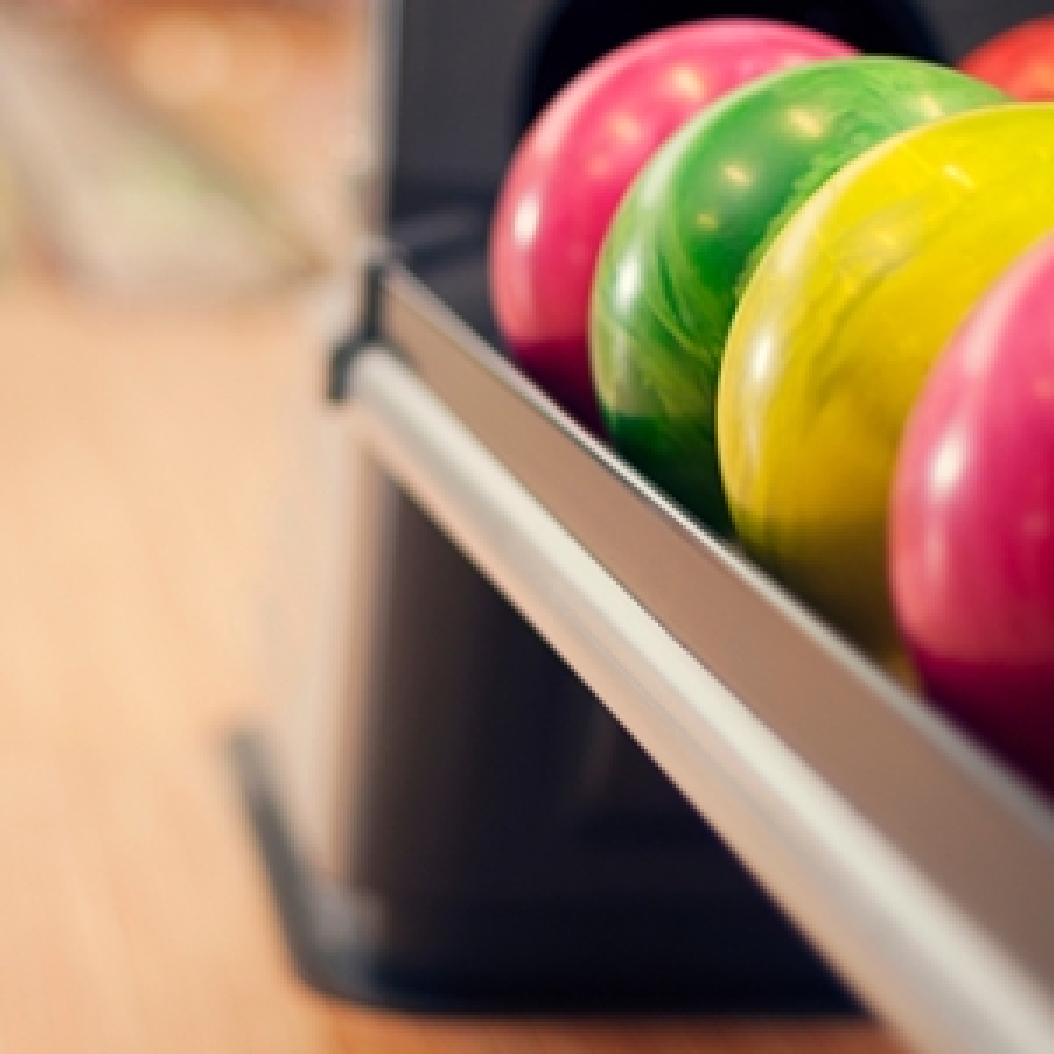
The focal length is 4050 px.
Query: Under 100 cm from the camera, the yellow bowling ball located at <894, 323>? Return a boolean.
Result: false
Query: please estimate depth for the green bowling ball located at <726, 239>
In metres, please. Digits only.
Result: 1.666
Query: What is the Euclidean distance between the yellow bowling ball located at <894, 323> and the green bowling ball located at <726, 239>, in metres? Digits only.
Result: 0.193
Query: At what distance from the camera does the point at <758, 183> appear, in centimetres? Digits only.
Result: 167.2
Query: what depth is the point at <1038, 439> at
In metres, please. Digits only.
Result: 1.326
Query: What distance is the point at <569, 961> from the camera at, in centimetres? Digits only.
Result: 223.9
